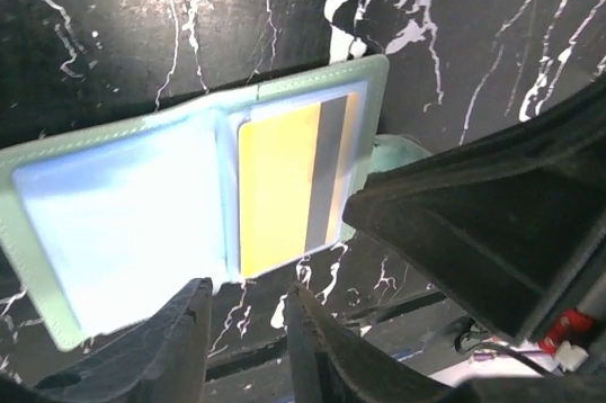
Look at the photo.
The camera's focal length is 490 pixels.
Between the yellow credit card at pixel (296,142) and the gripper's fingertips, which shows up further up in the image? The yellow credit card at pixel (296,142).
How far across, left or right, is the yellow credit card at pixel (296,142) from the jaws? 20 millimetres to the right.
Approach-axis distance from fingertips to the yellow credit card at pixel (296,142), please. 71 millimetres.
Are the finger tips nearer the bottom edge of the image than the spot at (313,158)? Yes.
